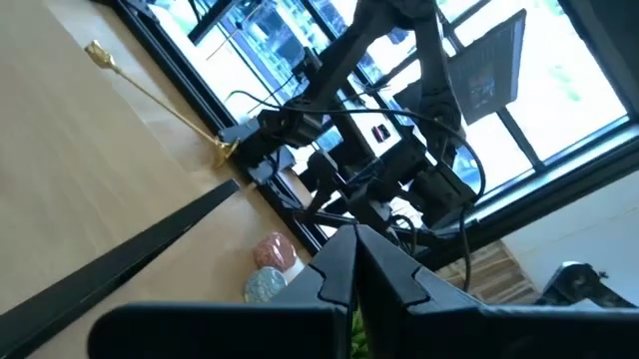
does the tool need to go right to center on the thin black bar at x=36, y=319
no
